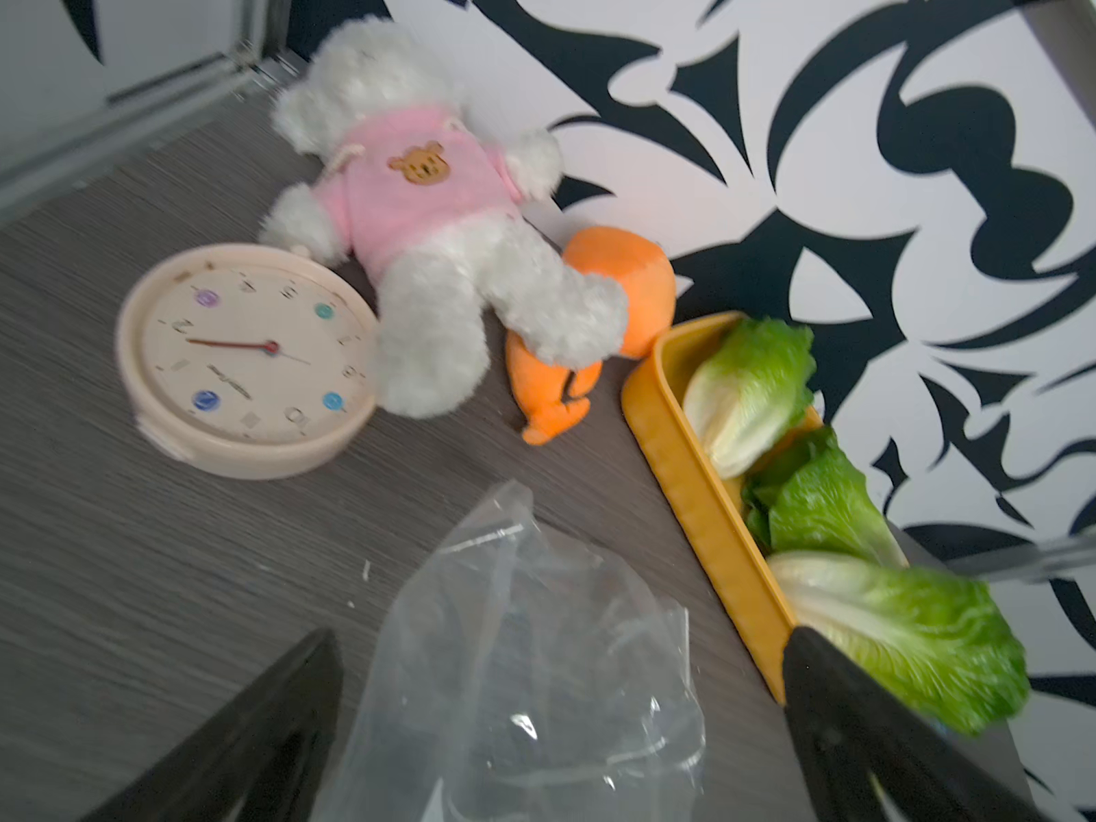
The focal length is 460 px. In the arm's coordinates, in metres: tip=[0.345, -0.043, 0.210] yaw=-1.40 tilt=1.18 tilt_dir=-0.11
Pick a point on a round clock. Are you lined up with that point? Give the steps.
Round clock: pixel (246, 332)
Spot straight below the gripper: (335, 707)
Gap right in the picture ≈ -0.094 m
Gap up in the picture ≈ 0.154 m
Picture right, in the arm's axes = (cos(yaw), sin(yaw)) = (cos(-1.40), sin(-1.40)) = (0.170, -0.985)
Picture up, in the arm's axes = (-sin(yaw), cos(yaw)) = (0.985, 0.170)
Move = gap right × picture right + gap up × picture up = -0.094 × (0.170, -0.985) + 0.154 × (0.985, 0.170) = (0.136, 0.119) m
Goal = tip + move = (0.345, -0.043) + (0.136, 0.119) = (0.481, 0.076) m
Length of the move = √(0.136² + 0.119²) = 0.181 m
Lined up (within 0.02 m)? 0.181 ≥ 0.02, so no
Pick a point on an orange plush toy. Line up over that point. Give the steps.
Orange plush toy: pixel (612, 252)
Spot straight below the gripper: (335, 707)
Gap right in the picture ≈ 0.115 m
Gap up in the picture ≈ 0.292 m
Picture right, in the arm's axes = (cos(yaw), sin(yaw)) = (cos(-1.40), sin(-1.40)) = (0.170, -0.985)
Picture up, in the arm's axes = (-sin(yaw), cos(yaw)) = (0.985, 0.170)
Move = gap right × picture right + gap up × picture up = 0.115 × (0.170, -0.985) + 0.292 × (0.985, 0.170) = (0.307, -0.064) m
Goal = tip + move = (0.345, -0.043) + (0.307, -0.064) = (0.652, -0.107) m
Length of the move = √(0.307² + (-0.064)²) = 0.314 m
Lined up before moving (within 0.02 m)? 0.314 ≥ 0.02, so no
